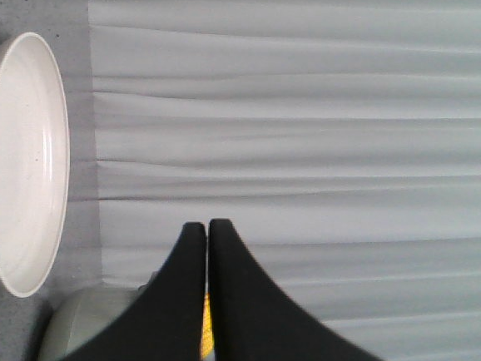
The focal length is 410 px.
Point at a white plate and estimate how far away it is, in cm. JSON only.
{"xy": [12, 179], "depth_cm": 35.2}
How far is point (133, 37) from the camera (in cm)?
70.9
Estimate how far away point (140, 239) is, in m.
0.855
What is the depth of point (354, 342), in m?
0.958
